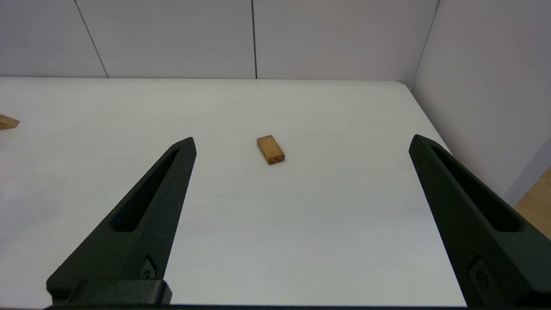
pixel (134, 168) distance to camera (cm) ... 45.0
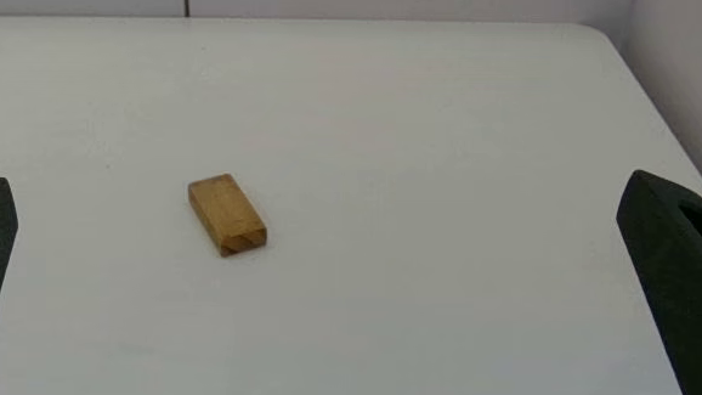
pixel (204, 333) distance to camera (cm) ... 40.0
